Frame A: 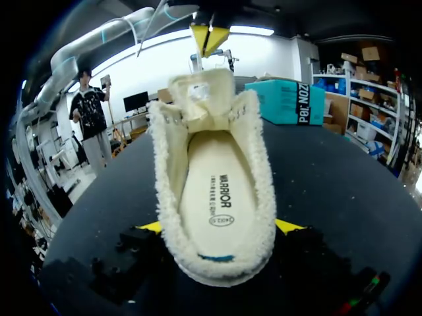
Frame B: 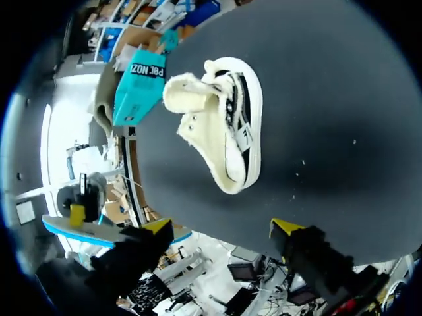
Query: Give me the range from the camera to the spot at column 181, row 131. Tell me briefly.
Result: The depth is 21.5 centimetres.
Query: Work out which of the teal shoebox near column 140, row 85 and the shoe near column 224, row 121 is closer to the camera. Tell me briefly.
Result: The closer one is the shoe.
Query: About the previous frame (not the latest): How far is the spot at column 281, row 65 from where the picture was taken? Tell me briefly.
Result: 282.1 centimetres or so.
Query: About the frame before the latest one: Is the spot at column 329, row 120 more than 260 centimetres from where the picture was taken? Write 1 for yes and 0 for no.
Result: 0
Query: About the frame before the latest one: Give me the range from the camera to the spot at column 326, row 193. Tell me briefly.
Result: Its depth is about 12.9 centimetres.
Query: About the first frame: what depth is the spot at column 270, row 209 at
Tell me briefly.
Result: 7.1 centimetres or so.
